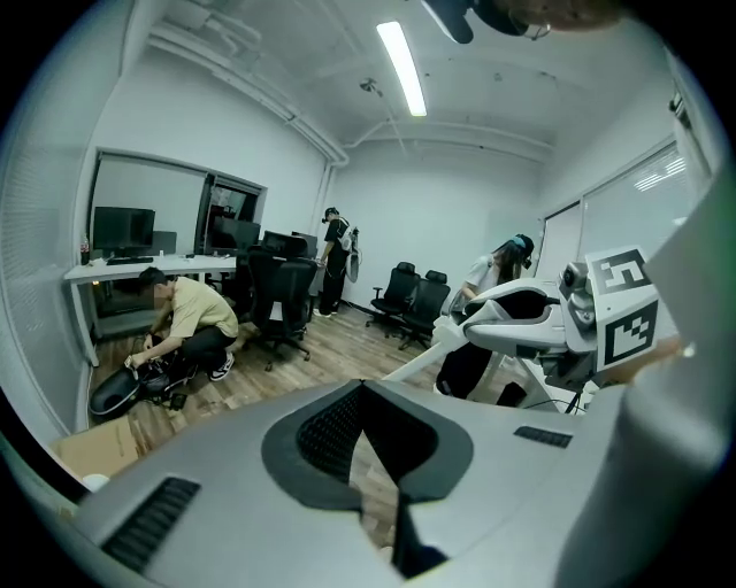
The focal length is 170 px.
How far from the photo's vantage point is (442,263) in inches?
107.91

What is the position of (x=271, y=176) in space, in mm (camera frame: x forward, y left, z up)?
(2143, 1421, 1828)

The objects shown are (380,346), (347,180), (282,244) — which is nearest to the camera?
(282,244)

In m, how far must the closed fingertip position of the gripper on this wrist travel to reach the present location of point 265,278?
1.298

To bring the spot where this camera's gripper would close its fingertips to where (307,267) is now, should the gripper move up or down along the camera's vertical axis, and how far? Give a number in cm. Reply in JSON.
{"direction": "up", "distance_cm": 26.8}

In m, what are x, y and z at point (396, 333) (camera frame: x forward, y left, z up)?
(2.843, -0.508, -0.628)

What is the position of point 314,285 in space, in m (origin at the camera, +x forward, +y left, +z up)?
(3.734, 1.127, 0.240)

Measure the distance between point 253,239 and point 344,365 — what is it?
1.996 meters

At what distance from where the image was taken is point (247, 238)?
1964 millimetres

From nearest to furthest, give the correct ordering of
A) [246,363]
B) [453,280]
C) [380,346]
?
[246,363] < [380,346] < [453,280]

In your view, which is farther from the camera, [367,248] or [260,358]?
[367,248]

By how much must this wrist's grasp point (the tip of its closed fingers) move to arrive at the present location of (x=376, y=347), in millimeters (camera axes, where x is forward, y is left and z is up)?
(2143, -136, -629)

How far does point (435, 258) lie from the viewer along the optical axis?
2782 mm

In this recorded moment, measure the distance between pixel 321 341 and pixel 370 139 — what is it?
3.718m

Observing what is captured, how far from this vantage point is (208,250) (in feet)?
5.329

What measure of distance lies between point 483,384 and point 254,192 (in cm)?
385.6

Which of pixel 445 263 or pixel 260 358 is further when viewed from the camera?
pixel 445 263

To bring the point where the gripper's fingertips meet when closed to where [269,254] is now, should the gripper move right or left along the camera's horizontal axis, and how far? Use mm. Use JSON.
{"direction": "left", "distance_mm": 671}

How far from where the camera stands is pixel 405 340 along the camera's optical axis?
266.0 centimetres

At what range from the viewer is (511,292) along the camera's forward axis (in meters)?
0.165

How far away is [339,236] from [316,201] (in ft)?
4.306

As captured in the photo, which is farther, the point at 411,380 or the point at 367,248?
the point at 367,248

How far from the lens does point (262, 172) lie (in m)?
1.991

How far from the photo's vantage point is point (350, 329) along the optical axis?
2.598 metres

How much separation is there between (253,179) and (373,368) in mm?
2944

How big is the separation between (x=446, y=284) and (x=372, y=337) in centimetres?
151.2

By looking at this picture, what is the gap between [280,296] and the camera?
1.259m
